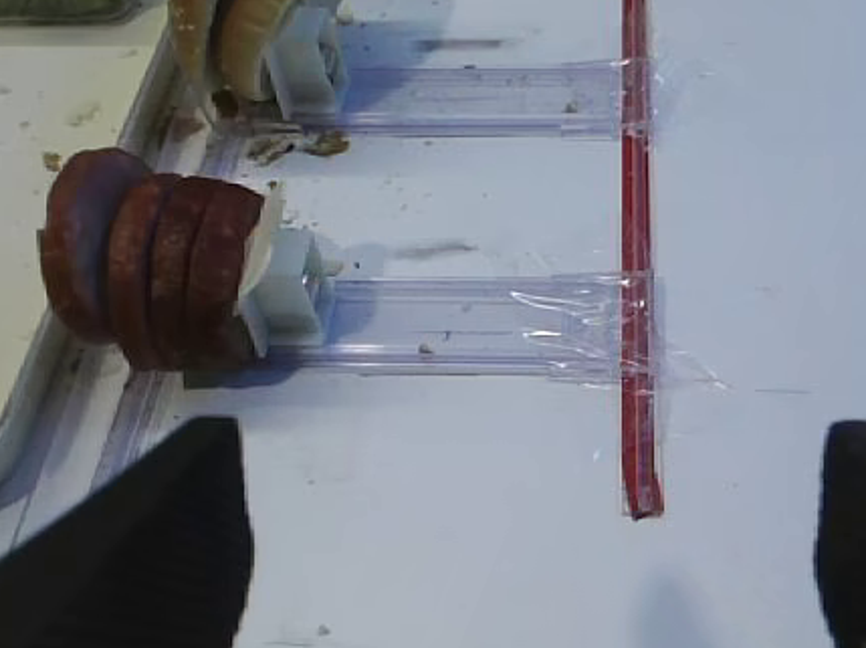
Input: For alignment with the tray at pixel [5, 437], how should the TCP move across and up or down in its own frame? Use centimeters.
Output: To center the tray at pixel [5, 437] on the tool axis, the gripper moves 16.0 cm left and 9.8 cm down.
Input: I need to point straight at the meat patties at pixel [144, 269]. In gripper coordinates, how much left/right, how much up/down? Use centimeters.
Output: The gripper should go 11.5 cm left and 4.7 cm down.
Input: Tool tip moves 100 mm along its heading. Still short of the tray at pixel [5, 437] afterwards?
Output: yes
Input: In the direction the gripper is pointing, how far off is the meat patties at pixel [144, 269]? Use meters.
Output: That'd be 0.171 m.
